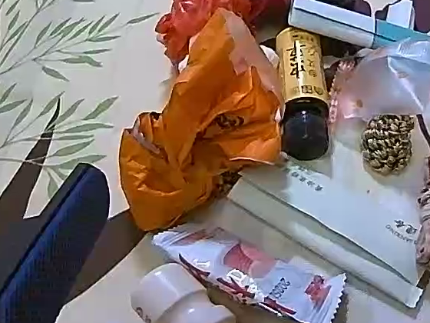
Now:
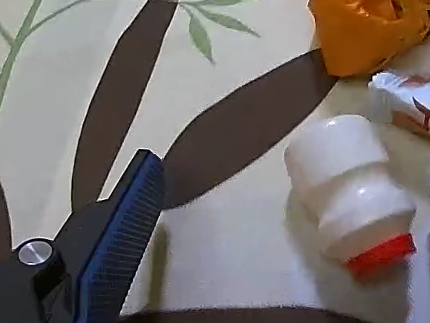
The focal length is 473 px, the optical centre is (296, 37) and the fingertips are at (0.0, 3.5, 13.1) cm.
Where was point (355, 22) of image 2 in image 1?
[140, 195]
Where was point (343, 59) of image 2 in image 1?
[144, 219]
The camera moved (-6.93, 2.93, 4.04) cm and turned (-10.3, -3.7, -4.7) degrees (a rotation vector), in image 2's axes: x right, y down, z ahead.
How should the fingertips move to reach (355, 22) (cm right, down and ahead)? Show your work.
In image 1: (140, 195)
Lens distortion: too large to triangulate
Estimated depth ≈ 13.8 cm
Right of the camera = (x - centre x) × depth / focal length = (355 - 296) × 13.8 / 473 = 1.7 cm
Down from the camera = (y - centre y) × depth / focal length = (22 - 37) × 13.8 / 473 = -0.4 cm
From the fingertips = (right, down, depth) - fingertips = (1.7, -0.4, 13.8) - (0.0, 3.5, 13.1) = (1.7, -3.9, 0.7) cm
Between the fingers? no
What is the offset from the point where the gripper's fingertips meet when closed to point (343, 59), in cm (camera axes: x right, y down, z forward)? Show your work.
In image 1: (144, 219)
Lens distortion: too large to triangulate
Estimated depth ≈ 14.6 cm
Right of the camera = (x - centre x) × depth / focal length = (343 - 296) × 14.6 / 473 = 1.5 cm
Down from the camera = (y - centre y) × depth / focal length = (59 - 37) × 14.6 / 473 = 0.7 cm
From the fingertips = (right, down, depth) - fingertips = (1.5, 0.7, 14.6) - (0.0, 3.5, 13.1) = (1.5, -2.8, 1.5) cm
Between the fingers? no
